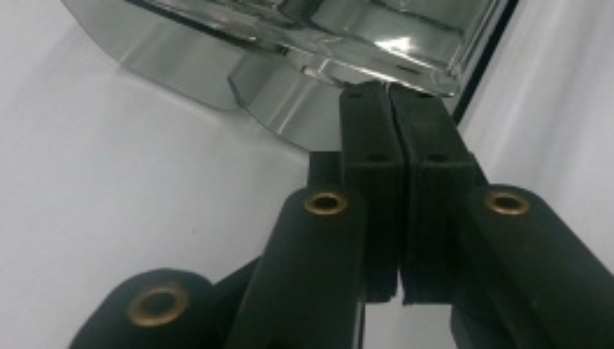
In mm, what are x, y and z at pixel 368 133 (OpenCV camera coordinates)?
(11, -7, 86)

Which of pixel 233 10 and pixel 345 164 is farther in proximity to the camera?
pixel 233 10

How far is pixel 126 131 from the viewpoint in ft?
0.539

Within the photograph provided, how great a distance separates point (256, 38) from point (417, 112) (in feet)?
0.140

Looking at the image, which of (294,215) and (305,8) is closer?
(294,215)

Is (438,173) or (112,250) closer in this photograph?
(438,173)

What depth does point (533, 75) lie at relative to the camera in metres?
0.152

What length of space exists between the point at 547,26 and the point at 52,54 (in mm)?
172

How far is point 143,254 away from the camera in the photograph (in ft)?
0.477

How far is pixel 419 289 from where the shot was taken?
0.083 m

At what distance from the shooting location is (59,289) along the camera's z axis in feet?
0.474

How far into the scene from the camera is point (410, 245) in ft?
0.264

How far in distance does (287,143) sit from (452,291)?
83 millimetres

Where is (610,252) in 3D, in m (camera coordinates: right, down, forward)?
(0.079, 0.020, 0.127)

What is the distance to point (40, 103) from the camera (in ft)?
0.571

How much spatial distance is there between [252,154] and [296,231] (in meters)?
0.087

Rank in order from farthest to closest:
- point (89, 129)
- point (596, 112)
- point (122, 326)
point (89, 129)
point (596, 112)
point (122, 326)

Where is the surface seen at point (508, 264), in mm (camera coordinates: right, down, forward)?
(25, 11, 62)

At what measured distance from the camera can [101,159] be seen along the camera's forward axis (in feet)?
0.528

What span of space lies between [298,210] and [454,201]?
2.4cm

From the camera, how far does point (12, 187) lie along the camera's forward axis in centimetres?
16.1

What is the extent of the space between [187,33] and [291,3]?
3.9 cm

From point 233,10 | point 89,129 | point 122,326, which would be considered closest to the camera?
point 122,326
